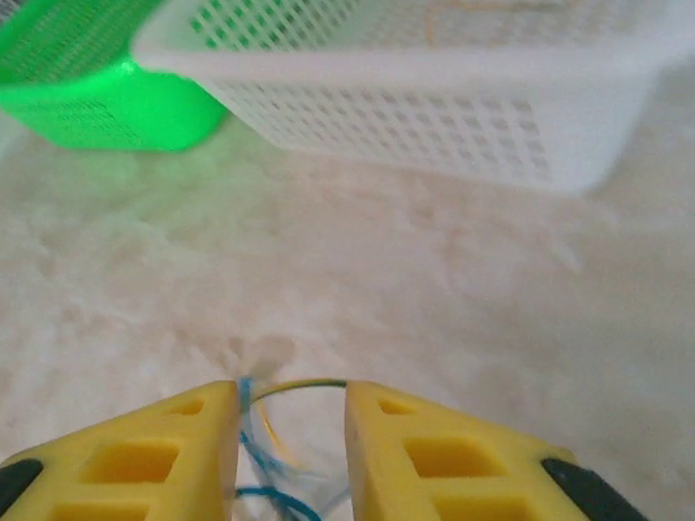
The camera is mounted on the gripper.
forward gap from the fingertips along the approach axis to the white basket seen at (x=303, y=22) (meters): 0.306
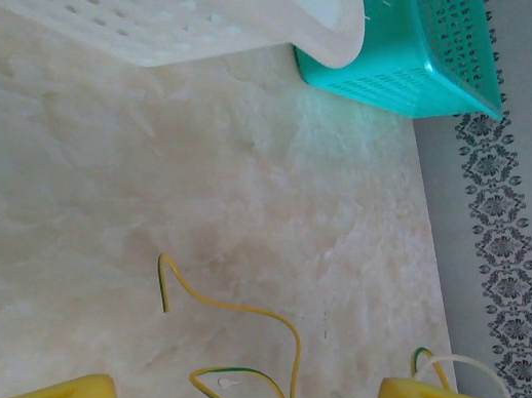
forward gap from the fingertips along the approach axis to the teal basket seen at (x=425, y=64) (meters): 0.214
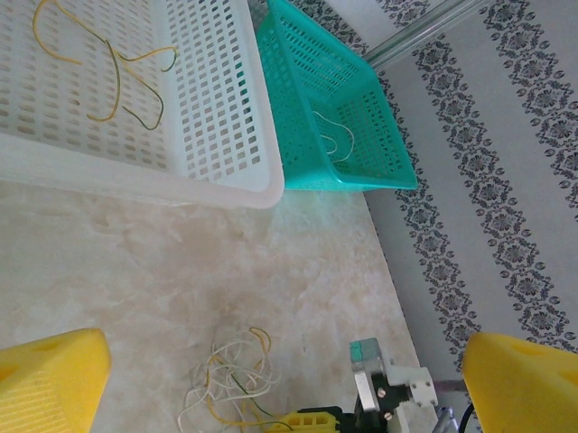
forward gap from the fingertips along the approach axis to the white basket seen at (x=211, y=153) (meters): 0.259
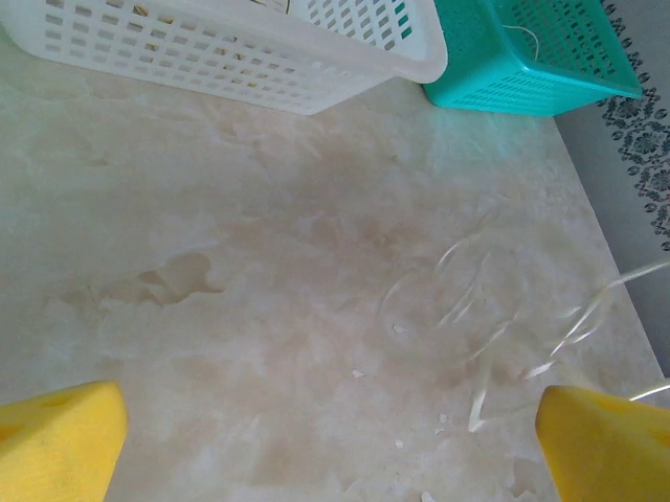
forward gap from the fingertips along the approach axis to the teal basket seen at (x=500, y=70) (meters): 0.313
